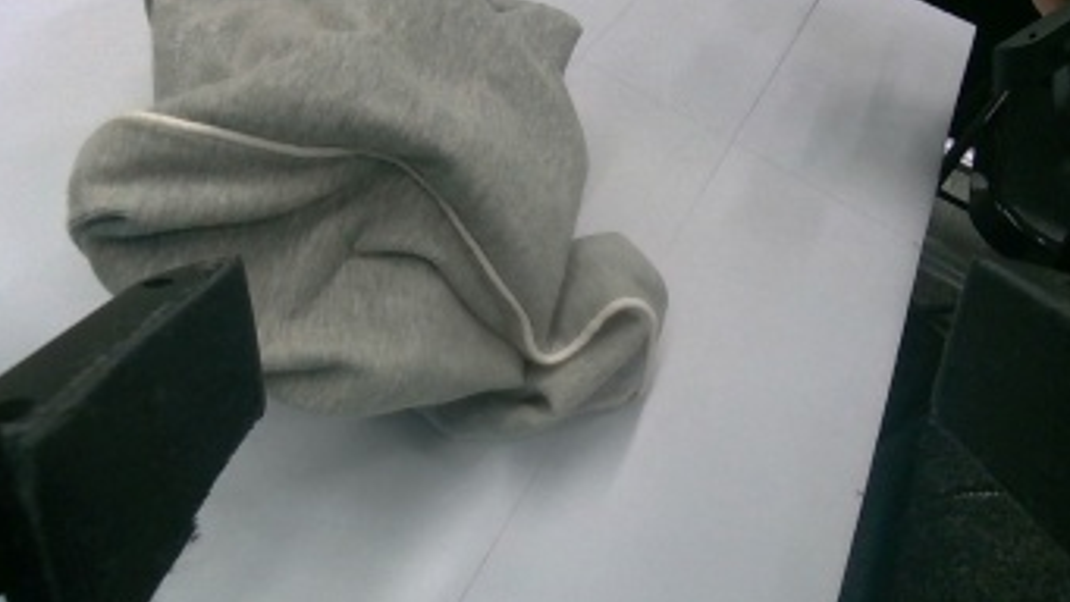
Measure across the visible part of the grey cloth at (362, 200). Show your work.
Real span ~ 12.6 cm
Endpoints: (70, 200), (578, 200)
Apparent span = 578 - 70 = 508 px
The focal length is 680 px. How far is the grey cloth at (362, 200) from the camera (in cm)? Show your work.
Distance from the camera = focal length * real span / apparent span = 680 * 12.6 / 508 = 16.9 cm
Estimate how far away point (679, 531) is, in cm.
22.8
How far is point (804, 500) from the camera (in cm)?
24.6
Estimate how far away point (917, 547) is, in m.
0.25
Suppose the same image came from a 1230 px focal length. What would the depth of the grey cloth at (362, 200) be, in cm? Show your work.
Distance from the camera = focal length * real span / apparent span = 1230 * 12.6 / 508 = 30.5 cm
